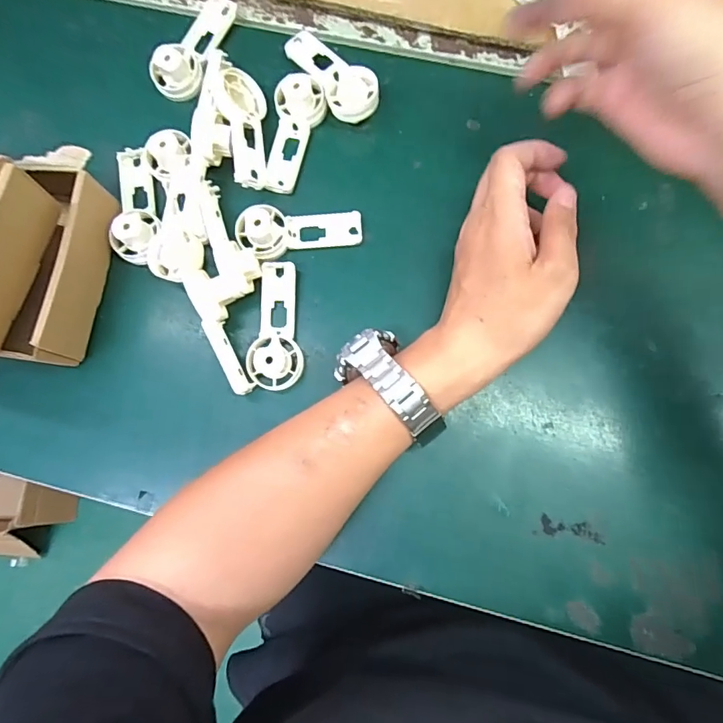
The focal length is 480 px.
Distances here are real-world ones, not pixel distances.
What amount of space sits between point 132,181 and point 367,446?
0.942 ft

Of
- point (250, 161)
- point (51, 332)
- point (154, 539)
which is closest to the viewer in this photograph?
point (154, 539)

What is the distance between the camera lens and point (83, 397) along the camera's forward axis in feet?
1.19

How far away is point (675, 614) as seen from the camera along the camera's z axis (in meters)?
0.31

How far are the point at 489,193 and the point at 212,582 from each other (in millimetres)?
279

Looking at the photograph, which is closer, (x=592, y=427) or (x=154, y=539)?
(x=154, y=539)

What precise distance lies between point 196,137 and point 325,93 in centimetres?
10.4

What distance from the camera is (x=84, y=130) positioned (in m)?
0.39

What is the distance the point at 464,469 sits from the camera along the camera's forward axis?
0.34 meters

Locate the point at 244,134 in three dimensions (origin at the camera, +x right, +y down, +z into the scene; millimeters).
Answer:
(-88, -170, 359)

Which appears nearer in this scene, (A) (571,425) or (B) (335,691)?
(B) (335,691)

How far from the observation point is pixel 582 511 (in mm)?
328

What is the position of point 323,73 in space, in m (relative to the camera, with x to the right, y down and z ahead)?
(-0.029, -0.221, 0.368)

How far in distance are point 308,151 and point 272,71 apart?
7.4 cm

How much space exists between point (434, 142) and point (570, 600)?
0.35 metres

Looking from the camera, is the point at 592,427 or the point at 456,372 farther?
the point at 592,427

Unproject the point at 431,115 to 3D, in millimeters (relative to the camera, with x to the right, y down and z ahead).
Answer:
(56, -197, 383)

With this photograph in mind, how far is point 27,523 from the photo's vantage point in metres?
0.94

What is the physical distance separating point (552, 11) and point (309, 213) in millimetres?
199

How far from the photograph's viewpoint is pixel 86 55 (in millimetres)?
409

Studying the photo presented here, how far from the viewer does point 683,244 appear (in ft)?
1.18

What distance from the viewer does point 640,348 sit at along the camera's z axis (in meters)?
0.34

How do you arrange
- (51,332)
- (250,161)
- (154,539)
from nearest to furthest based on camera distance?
1. (154,539)
2. (51,332)
3. (250,161)
